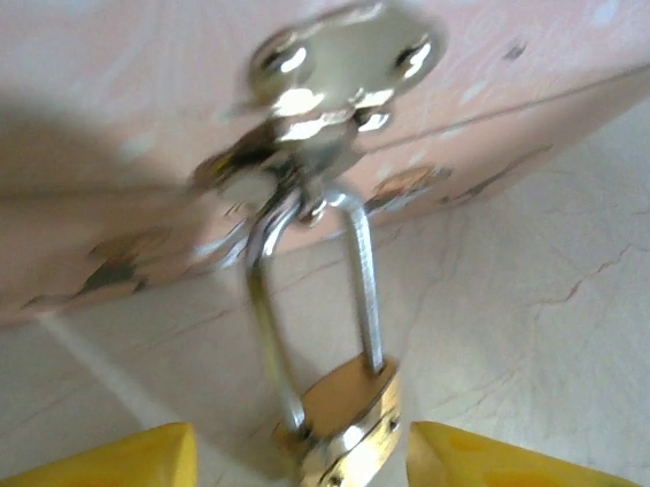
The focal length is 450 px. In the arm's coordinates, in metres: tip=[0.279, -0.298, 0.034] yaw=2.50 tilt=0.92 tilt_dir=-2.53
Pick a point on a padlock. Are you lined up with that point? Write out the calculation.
Padlock: pixel (335, 435)
Where the gripper would land if it went straight down: (301, 447)
Error right in the picture: about 0.004 m
Error up in the picture: about 0.002 m
Picture right, in the arm's axes = (cos(yaw), sin(yaw)) = (cos(2.50), sin(2.50)) = (-0.801, 0.598)
Picture up, in the arm's axes = (-sin(yaw), cos(yaw)) = (-0.598, -0.801)
Move = error right * picture right + error up * picture up = 0.004 * (-0.801, 0.598) + 0.002 * (-0.598, -0.801) = (-0.004, 0.001) m
New position = tip + move = (0.279, -0.298) + (-0.004, 0.001) = (0.275, -0.297) m
Distance to move = sqrt((-0.004)^2 + 0.001^2) = 0.004 m
Lined up (within 0.02 m)? 0.004 < 0.02, so yes
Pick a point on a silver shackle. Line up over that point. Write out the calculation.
Silver shackle: pixel (287, 203)
Where the gripper would land if it went straight down: (301, 447)
Error right in the picture: about -0.018 m
Error up in the picture: about 0.031 m
Picture right, in the arm's axes = (cos(yaw), sin(yaw)) = (cos(2.50), sin(2.50)) = (-0.801, 0.598)
Picture up, in the arm's axes = (-sin(yaw), cos(yaw)) = (-0.598, -0.801)
Move = error right * picture right + error up * picture up = -0.018 * (-0.801, 0.598) + 0.031 * (-0.598, -0.801) = (-0.004, -0.036) m
New position = tip + move = (0.279, -0.298) + (-0.004, -0.036) = (0.275, -0.334) m
Distance to move = sqrt((-0.004)^2 + (-0.036)^2) = 0.036 m
Lined up before moving (within 0.02 m)? 0.036 >= 0.02, so no
